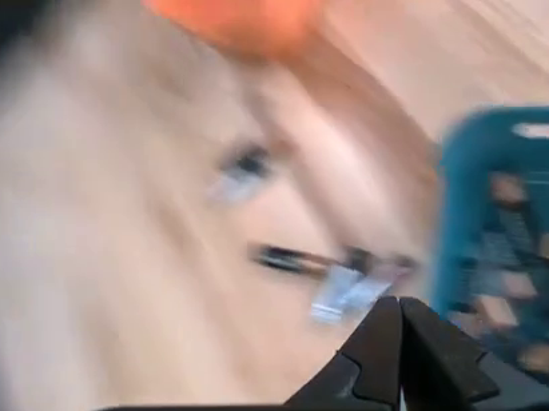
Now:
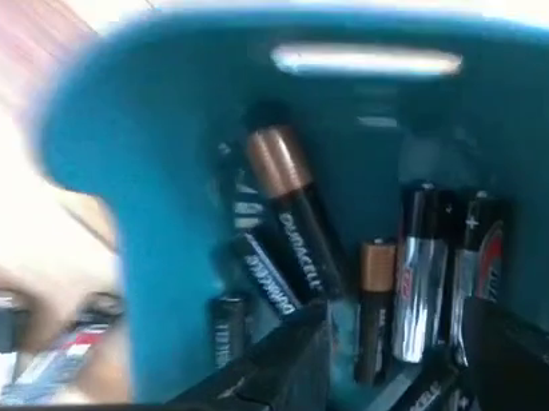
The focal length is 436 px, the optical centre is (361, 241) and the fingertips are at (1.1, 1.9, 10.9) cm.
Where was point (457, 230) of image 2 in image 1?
out of view
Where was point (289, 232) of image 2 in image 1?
[509, 223]
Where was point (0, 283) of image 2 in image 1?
[356, 241]
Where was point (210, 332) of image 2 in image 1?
[459, 274]
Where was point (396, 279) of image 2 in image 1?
out of view
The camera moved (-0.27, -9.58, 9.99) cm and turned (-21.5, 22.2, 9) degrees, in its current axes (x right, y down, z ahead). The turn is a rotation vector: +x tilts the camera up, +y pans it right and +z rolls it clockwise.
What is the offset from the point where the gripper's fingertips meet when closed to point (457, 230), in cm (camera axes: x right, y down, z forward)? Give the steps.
Match in image 1: out of view, so can't triangulate
Estimated depth ≈ 12.3 cm
Right of the camera = (x - centre x) * depth / focal length = (457 - 361) * 12.3 / 436 = 2.7 cm
Down from the camera = (y - centre y) * depth / focal length = (230 - 241) * 12.3 / 436 = -0.3 cm
From the fingertips = (right, down, depth) - fingertips = (2.7, -0.3, 12.3) - (1.1, 1.9, 10.9) = (1.6, -2.2, 1.4) cm
Between the fingers? no
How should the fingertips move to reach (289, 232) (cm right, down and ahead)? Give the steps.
Match in image 1: (509, 223)
Lens distortion: small
With the camera's turn undone = (509, 223) rotated by (21.5, -22.2, -9) degrees = (321, 41)
Parallax in y = 41 - 232 = -191 px
Pixels from centre = 41 - 241 = -200 px
Depth = (focal length * move down - pixels from centre * move ahead) / parallax = (436 * (-9.58) - (-200) * 9.99) / (-191) = (-4176.88 - (-1998)) / (-191) = -2178.88 / (-191) = 11.4 cm
Right of the camera = (x - centre x) * depth / focal length = (289 - 361) * 11.4 / 436 = -1.9 cm
Down from the camera = (y - centre y) * depth / focal length = (232 - 241) * 11.4 / 436 = -0.2 cm
From the fingertips = (right, down, depth) - fingertips = (-1.9, -0.2, 11.4) - (1.1, 1.9, 10.9) = (-3.0, -2.1, 0.5) cm
Between the fingers? maybe
